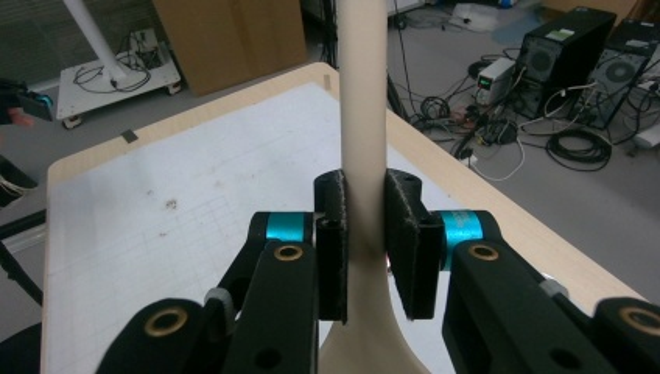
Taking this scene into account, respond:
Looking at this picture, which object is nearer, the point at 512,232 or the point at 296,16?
the point at 512,232

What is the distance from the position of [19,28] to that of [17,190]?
1.29 metres

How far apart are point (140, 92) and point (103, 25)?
0.76 m

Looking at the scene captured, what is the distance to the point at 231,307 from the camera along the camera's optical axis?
66mm

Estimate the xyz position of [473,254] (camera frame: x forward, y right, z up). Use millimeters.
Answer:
(67, 29, -14)

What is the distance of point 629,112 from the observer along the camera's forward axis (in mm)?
1506

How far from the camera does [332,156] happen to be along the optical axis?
540 mm

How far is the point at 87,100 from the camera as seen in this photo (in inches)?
74.18

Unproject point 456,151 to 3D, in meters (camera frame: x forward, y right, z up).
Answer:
(1.444, 0.543, 0.147)

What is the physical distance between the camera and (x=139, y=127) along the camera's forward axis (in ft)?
5.87

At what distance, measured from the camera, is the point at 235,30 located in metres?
1.83

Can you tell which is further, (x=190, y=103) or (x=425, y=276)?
(x=190, y=103)

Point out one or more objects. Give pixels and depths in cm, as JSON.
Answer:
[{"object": "pale handle", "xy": [361, 117], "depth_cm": 9.6}]

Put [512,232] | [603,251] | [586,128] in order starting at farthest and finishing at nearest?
[586,128]
[603,251]
[512,232]

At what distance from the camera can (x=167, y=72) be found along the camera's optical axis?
79.29 inches

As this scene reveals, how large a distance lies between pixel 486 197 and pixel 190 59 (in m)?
1.83

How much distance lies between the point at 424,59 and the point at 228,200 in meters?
1.86

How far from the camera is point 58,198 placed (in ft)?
1.77
